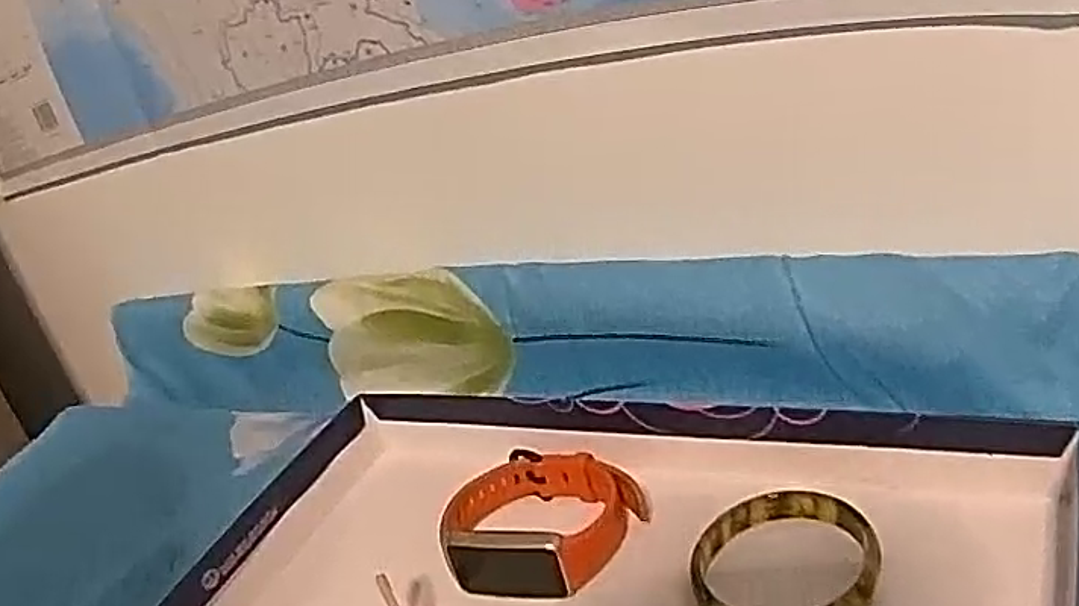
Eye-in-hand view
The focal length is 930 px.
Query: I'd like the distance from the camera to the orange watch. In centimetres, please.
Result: The depth is 30.8 centimeters.
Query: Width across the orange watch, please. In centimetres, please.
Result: Probably around 6.9 centimeters.
